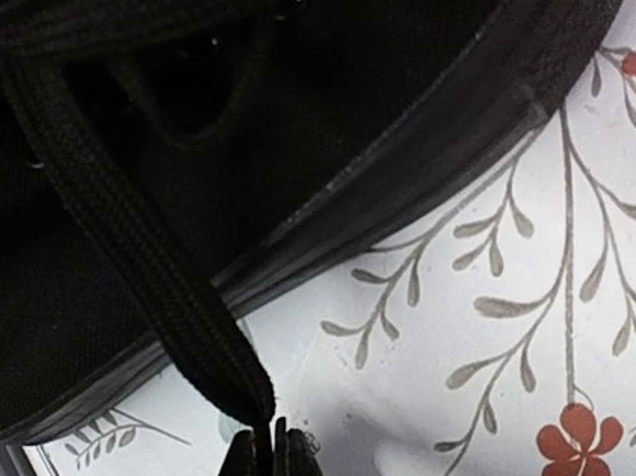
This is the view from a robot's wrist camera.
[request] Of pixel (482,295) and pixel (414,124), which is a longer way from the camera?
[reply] Probably pixel (482,295).
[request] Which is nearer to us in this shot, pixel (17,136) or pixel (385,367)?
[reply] It's pixel (17,136).
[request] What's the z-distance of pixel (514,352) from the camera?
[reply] 9.2 cm.
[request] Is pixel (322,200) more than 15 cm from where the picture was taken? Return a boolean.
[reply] False
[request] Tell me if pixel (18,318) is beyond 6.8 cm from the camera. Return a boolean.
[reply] True
